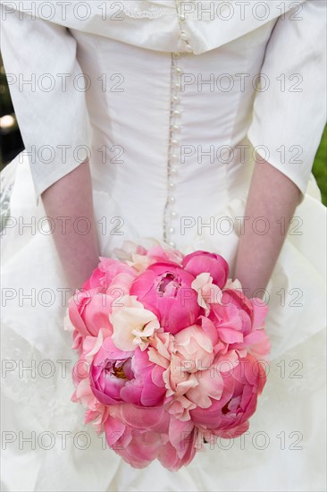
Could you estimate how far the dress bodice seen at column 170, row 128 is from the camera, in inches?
54

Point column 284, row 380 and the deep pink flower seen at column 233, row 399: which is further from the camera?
point column 284, row 380

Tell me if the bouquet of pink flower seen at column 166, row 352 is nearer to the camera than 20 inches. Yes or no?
No

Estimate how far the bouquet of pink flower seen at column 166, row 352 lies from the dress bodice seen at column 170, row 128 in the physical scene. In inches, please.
13

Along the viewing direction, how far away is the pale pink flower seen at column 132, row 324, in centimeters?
120

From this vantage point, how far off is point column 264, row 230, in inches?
53

